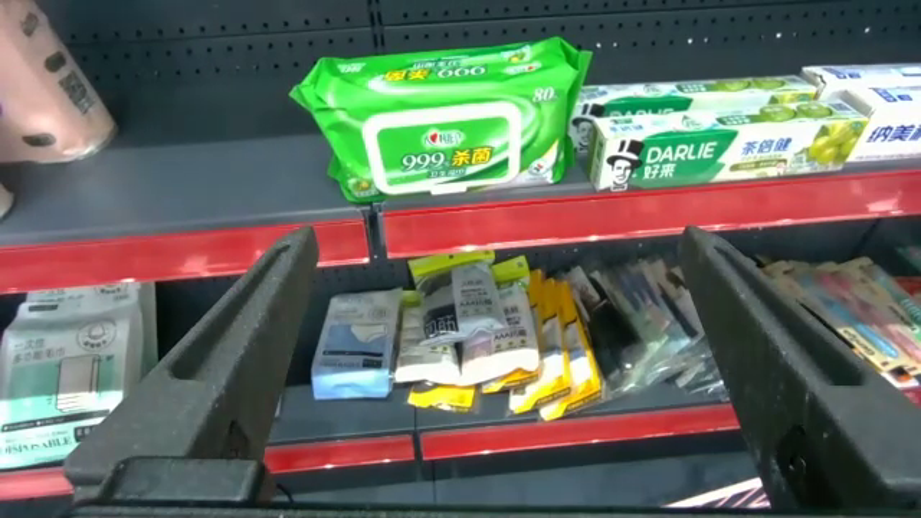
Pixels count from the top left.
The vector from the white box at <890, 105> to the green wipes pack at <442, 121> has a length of 15.0 inches.
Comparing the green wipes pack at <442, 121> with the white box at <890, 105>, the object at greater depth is the white box.
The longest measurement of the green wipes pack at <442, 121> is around 7.1 inches.
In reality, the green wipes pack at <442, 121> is 4.2 inches wide.
